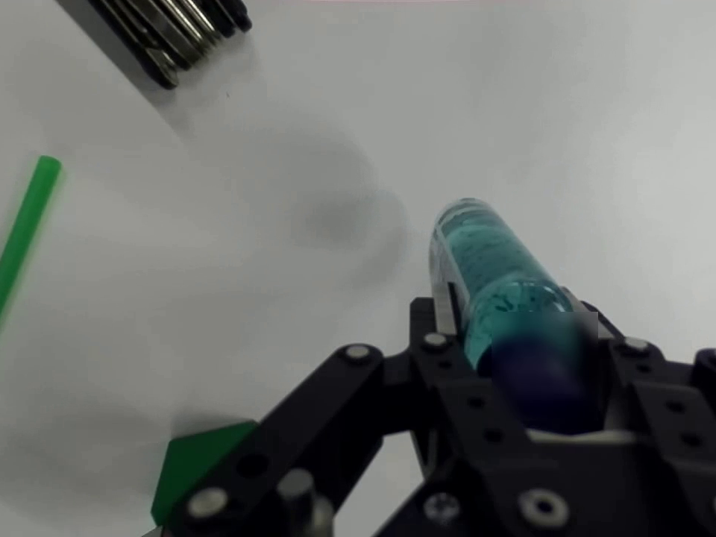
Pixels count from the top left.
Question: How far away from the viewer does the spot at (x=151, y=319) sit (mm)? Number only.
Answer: 263

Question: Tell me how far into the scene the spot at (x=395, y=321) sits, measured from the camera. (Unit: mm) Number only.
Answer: 283

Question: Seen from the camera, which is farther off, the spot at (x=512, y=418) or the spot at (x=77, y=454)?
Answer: spot at (x=77, y=454)

